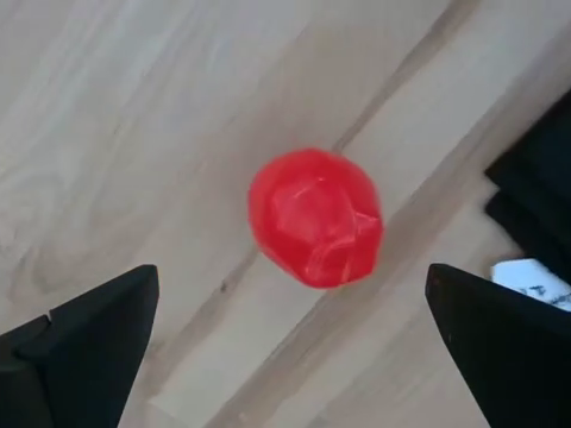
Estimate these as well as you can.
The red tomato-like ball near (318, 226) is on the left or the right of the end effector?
Right.
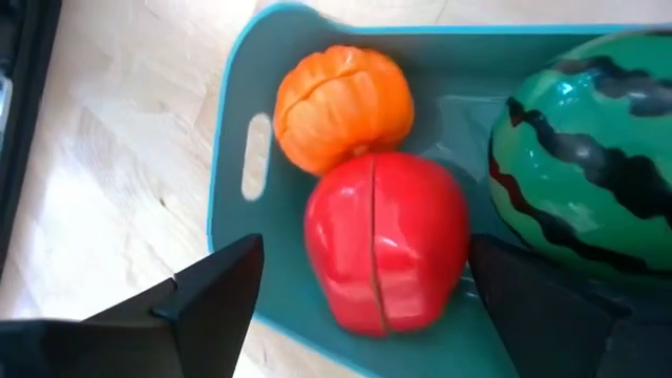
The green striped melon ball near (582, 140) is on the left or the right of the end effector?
Right.
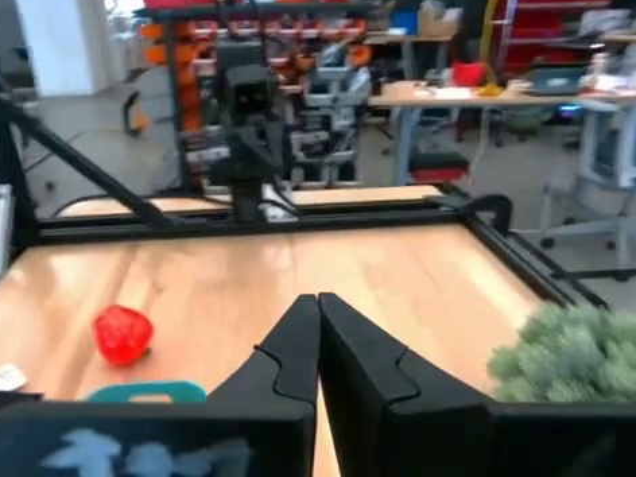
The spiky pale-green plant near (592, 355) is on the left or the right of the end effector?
Right.
